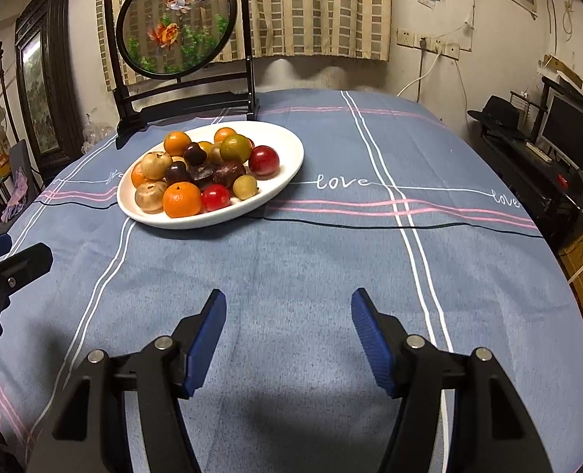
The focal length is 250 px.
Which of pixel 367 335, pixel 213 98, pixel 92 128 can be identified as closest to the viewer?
pixel 367 335

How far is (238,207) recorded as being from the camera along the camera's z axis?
222 mm

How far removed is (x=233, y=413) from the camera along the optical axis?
126mm

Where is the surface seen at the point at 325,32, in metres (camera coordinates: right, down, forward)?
(0.145, -0.855, 0.777)

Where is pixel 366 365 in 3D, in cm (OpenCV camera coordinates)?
(5.1, 8.8, 14.7)

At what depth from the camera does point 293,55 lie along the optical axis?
2.971ft

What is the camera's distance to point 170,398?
5.0 centimetres

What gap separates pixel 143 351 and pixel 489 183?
16.89 inches

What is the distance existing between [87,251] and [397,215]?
1.197ft

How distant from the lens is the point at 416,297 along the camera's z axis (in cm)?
18.2

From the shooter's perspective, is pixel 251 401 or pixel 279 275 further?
pixel 279 275

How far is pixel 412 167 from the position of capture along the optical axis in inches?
12.10

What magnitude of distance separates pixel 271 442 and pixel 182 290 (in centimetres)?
14.3

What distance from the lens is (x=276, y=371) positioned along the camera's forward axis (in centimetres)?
14.8

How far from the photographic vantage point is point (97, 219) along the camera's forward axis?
27.0 centimetres

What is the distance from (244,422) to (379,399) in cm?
8.7

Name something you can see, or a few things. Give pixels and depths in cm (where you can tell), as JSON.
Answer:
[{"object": "white plate", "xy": [286, 169]}, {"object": "black stand", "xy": [181, 100], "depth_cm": 48.3}]

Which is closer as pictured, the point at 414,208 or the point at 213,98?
the point at 414,208
